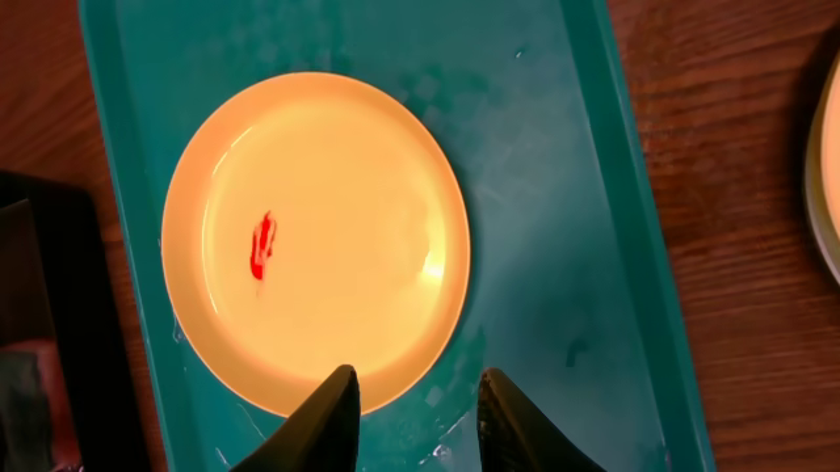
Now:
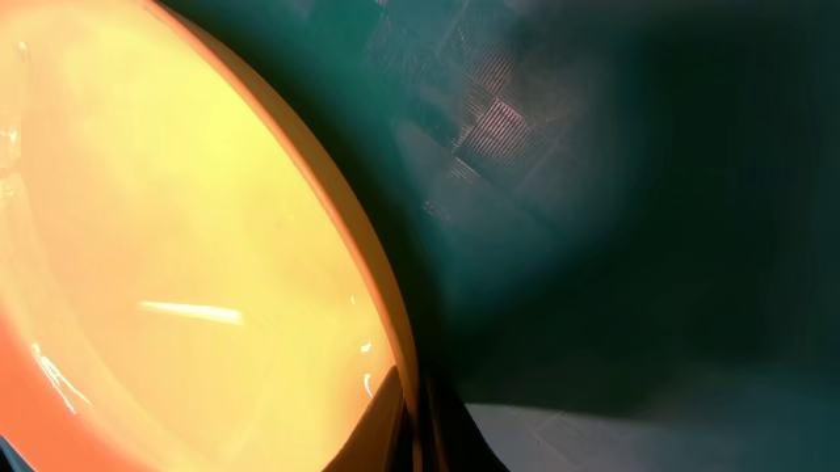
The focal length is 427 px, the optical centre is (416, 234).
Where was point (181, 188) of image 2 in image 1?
[340, 212]
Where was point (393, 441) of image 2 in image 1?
on the gripper
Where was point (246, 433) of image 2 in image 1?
[359, 345]
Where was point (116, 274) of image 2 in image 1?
[290, 266]
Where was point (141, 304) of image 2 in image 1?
[302, 281]
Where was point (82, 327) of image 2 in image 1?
[255, 308]
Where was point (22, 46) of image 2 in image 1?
[269, 161]
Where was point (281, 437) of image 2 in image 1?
[382, 339]
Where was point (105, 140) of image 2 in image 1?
[301, 197]
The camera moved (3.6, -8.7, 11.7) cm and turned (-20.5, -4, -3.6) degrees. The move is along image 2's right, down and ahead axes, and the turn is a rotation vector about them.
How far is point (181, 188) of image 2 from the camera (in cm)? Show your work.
Same point in image 1: (340, 212)
Lens distortion: small
Corrected for the turn = (340, 212) rotated by (20.5, 4, 3.6) degrees = (372, 46)
Disparity in x = 372 - 181 = 191 px
Pixels from centre = 372 - 416 = -44 px
Depth = (focal length * move right - pixels from centre * move ahead) / disparity = (427 * 3.6 - (-44) * 11.7) / 191 = (1537.2 - (-514.8)) / 191 = 2052 / 191 = 10.7 cm
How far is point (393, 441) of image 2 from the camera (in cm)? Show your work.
Same point in image 1: it moves with the camera, so can't triangulate
Depth ≈ 6.2 cm
